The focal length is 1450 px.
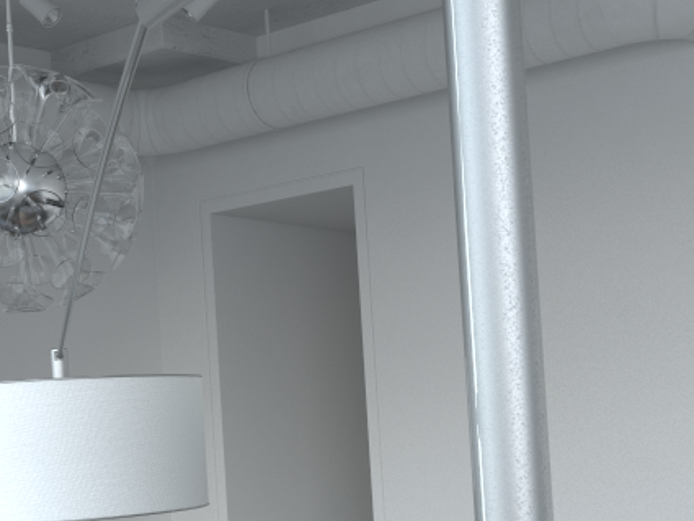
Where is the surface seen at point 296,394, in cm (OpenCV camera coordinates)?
(-26, 69, 746)

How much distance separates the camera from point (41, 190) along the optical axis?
310 cm

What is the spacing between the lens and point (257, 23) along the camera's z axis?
677 centimetres

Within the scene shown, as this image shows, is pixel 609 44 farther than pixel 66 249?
Yes

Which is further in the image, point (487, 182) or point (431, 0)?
point (431, 0)

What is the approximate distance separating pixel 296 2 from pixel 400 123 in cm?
70

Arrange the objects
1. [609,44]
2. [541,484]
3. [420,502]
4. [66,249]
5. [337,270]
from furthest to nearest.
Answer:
[337,270], [420,502], [609,44], [66,249], [541,484]

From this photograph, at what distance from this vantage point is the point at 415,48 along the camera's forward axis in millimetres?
5750

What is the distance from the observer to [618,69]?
222 inches

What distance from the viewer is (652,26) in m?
5.16

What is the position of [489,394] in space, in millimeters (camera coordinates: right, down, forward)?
(41, 39, 420)

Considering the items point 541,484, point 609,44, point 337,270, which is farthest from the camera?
point 337,270

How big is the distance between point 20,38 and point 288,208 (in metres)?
1.44

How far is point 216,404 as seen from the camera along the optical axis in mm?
7089

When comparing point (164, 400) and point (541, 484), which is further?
point (164, 400)

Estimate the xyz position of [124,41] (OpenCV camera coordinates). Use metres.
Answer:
(-0.99, -0.98, 6.73)

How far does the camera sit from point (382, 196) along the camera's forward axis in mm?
6418

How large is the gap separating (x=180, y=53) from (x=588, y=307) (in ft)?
7.44

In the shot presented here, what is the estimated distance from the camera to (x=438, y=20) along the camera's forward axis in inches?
224

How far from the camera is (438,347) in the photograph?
6.17m

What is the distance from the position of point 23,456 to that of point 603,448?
3.85 meters

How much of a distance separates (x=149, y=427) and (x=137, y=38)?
1012 millimetres

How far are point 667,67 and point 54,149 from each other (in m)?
3.01
